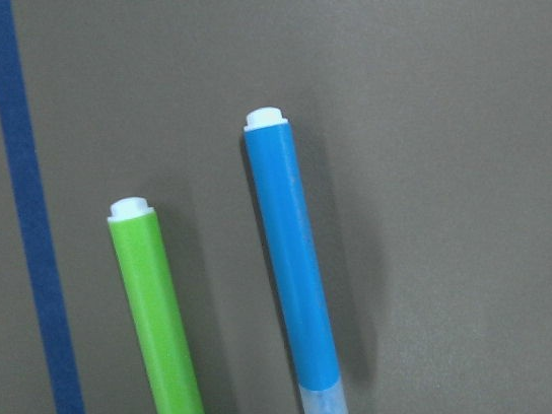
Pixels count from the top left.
- Quick one: depth of the spot at pixel 540,213, in cm? Reply in plain English.
- Seen from the camera, the spot at pixel 540,213 lies at a depth of 17.3 centimeters.
- How far does the spot at pixel 235,153 lie from the point of view of this shot, in cm? Reply in plain English.
- The camera is separated from the spot at pixel 235,153 by 16.7 centimeters.
- I'm checking: the spot at pixel 105,54 further than 38 centimeters from the camera? Return a boolean.
- false
- Depth to the spot at pixel 340,101, please. Answer in cm. Reply in plain English.
- Seen from the camera, the spot at pixel 340,101 lies at a depth of 16.7 centimeters.
